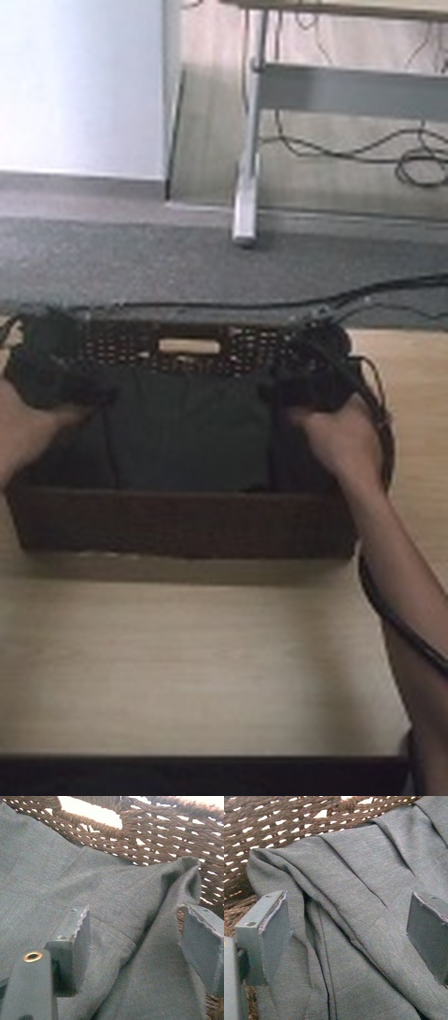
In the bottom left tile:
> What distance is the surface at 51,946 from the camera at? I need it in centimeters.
7.0 cm
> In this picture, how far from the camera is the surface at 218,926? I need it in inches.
3.0 in
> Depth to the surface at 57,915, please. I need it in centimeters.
19.4 cm
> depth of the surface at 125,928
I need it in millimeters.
151 mm
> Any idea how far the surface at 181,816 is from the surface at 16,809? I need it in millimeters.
210 mm
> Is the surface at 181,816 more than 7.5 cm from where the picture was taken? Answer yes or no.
yes
